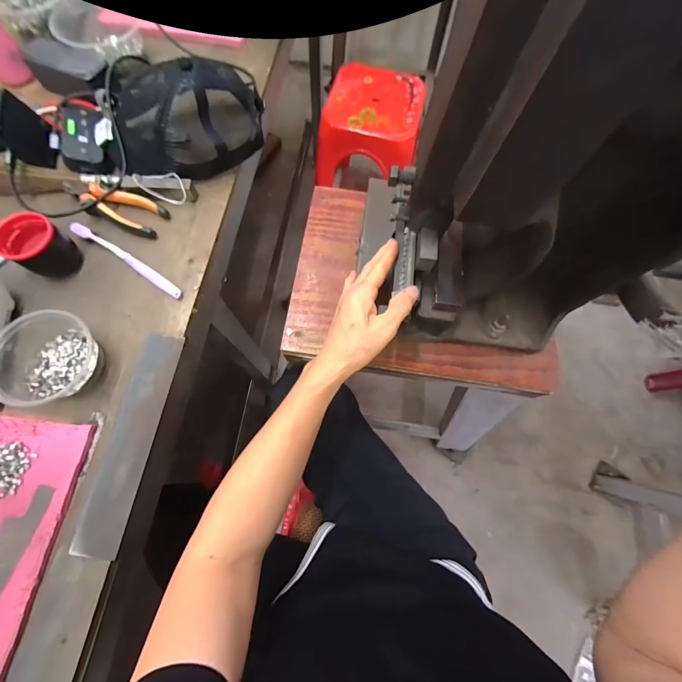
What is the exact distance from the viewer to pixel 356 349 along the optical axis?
0.294m

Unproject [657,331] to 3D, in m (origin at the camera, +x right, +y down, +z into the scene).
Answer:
(0.326, -0.010, 0.316)

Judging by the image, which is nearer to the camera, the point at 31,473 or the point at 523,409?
the point at 31,473

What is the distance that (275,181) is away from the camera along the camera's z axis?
4.428 ft

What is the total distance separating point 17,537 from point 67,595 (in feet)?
0.263

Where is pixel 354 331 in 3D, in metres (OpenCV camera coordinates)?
(0.014, -0.009, 0.297)

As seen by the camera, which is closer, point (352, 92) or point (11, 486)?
point (11, 486)

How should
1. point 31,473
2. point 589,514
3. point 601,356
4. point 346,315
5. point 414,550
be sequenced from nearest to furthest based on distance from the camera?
1. point 346,315
2. point 31,473
3. point 414,550
4. point 589,514
5. point 601,356

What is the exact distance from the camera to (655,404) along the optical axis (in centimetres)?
110.3

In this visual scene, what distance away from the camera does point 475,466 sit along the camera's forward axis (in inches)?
39.93

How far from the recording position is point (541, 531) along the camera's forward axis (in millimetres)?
962

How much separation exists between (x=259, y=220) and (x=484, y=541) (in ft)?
4.608

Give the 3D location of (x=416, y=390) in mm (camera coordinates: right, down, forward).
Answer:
(265, 174, 1083)

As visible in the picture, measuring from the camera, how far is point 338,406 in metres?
0.474

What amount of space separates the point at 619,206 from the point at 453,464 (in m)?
0.928

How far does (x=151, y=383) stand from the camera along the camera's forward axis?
37.9 centimetres

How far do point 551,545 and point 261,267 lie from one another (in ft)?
4.499

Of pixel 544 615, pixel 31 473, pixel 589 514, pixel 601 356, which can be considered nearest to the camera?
pixel 31 473

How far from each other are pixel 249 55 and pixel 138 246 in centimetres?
42.1

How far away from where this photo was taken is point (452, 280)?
37.2cm

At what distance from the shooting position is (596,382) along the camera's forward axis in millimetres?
1109

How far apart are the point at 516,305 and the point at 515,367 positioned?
90 millimetres

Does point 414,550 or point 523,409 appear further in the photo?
point 523,409
